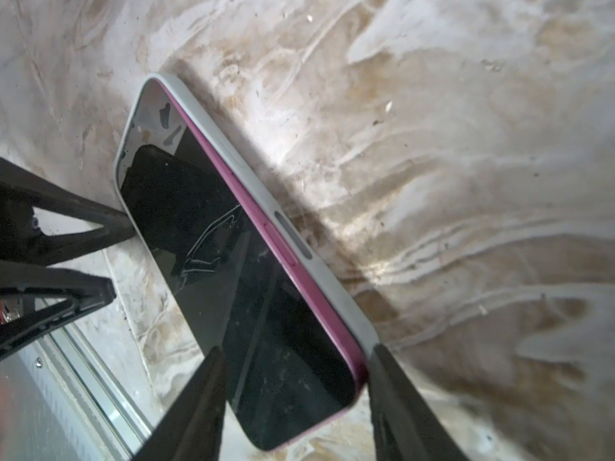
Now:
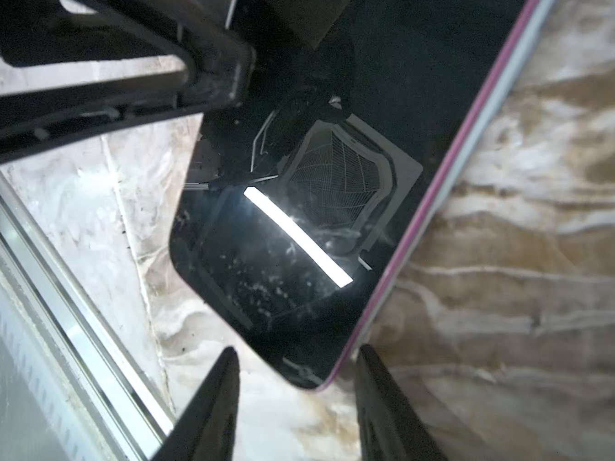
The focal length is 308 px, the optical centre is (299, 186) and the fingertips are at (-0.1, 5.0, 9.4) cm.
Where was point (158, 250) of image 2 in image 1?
[148, 330]
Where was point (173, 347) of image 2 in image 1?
[167, 403]
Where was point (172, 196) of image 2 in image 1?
[150, 289]
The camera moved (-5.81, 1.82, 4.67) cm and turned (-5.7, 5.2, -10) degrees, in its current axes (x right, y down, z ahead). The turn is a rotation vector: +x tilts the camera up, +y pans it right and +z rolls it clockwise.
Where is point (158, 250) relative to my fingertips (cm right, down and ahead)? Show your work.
Match in image 1: (148, 330)
Lens distortion: small
Corrected for the turn = (148, 330) rotated by (5.7, -5.2, 10) degrees = (97, 270)
Shift in x = 97 - 158 = -61 px
Pixels from centre = 97 - 299 = -202 px
Depth = (focal length × move right - pixels from centre × move ahead) / shift = (308 × (-5.81) - (-202) × 4.67) / (-61) = (-1789.48 - (-943.34)) / (-61) = -846.14 / (-61) = 13.9 cm
Right of the camera ≈ -6.4 cm
Down from the camera ≈ 2.7 cm
From the fingertips = (right, down, depth) - fingertips = (-6.4, 2.7, 13.9) - (-0.1, 5.0, 9.4) = (-6.3, -2.3, 4.5) cm
Would the fingertips close on that exact spot? no
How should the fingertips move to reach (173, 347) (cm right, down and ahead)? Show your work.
Match in image 1: (167, 403)
Lens distortion: small
Corrected for the turn = (167, 403) rotated by (5.7, -5.2, 10) degrees = (108, 342)
Shift in x = 108 - 173 = -65 px
Pixels from centre = 108 - 299 = -191 px
Depth = (focal length × move right - pixels from centre × move ahead) / shift = (308 × (-5.81) - (-191) × 4.67) / (-65) = (-1789.48 - (-891.97)) / (-65) = -897.51 / (-65) = 13.8 cm
Right of the camera ≈ -5.6 cm
Down from the camera ≈ 6.7 cm
From the fingertips = (right, down, depth) - fingertips = (-5.6, 6.7, 13.8) - (-0.1, 5.0, 9.4) = (-5.5, 1.7, 4.4) cm
Would the fingertips close on that exact spot? no
